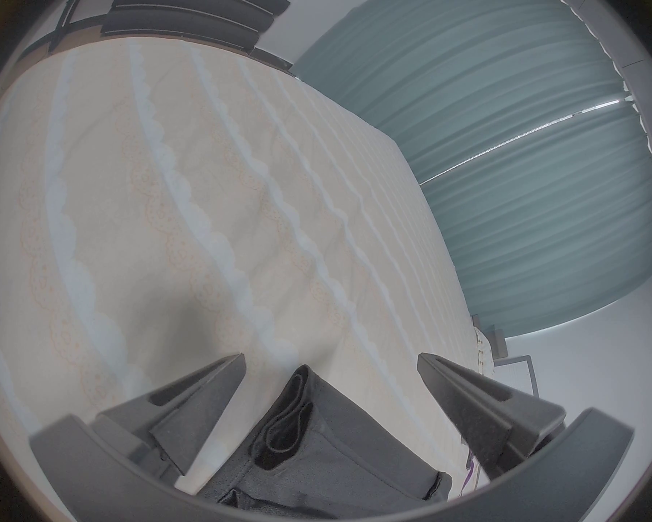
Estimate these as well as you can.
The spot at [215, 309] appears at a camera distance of 0.10 m.
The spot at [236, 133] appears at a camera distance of 0.15 m.
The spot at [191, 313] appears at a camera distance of 0.09 m.
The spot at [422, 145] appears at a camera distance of 1.18 m.
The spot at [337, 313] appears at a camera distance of 0.17 m.
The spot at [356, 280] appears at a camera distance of 0.21 m.
